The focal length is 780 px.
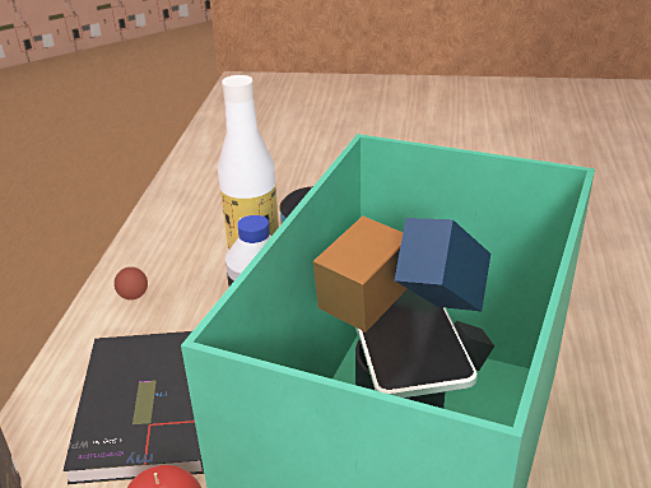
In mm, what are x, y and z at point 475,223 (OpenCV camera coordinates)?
(131, -18, 683)

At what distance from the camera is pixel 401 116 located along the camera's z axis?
4.046 ft

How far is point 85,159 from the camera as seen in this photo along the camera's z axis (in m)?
2.749

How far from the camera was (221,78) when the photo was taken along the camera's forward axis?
1392 millimetres

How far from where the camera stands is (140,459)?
645 mm

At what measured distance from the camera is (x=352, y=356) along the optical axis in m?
0.767

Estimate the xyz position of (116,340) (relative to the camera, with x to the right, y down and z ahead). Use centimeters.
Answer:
(-21.0, 9.7, 77.4)

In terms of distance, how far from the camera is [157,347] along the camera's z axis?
76.4 cm

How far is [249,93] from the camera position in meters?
0.766

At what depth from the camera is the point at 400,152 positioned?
2.211 ft

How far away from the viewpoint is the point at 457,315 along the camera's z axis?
744 millimetres
